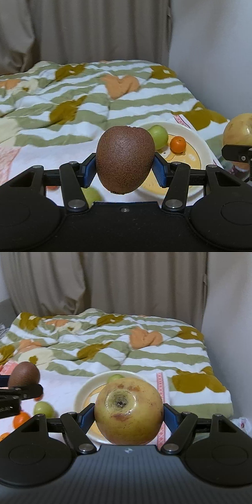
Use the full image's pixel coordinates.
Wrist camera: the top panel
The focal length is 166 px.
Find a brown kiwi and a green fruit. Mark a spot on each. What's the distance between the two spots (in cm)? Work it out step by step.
Brown kiwi: pixel (124, 159), depth ≈ 12.3 cm
Green fruit: pixel (159, 134), depth ≈ 34.2 cm
Gap across the image ≈ 7.2 cm
Depth gap = 34.2 - 12.3 = 21.9 cm
Straight-line distance = √(gap across the image² + depth gap²) = √(7.2² + 21.9²) = 23.1 cm
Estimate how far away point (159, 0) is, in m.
1.088
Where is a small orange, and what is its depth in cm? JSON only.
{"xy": [178, 144], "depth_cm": 34.4}
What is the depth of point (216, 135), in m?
0.544
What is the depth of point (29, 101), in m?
0.777
